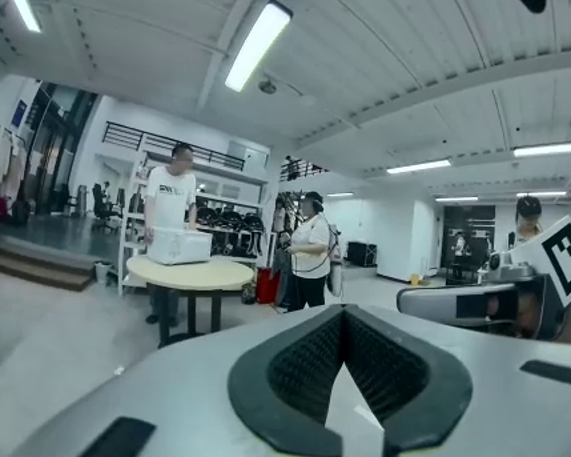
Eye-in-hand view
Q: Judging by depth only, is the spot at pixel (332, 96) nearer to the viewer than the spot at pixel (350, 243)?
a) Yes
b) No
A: a
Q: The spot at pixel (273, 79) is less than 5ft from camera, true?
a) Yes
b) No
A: b
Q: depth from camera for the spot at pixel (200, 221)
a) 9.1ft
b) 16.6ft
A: a
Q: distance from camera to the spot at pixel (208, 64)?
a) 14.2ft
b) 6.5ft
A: b
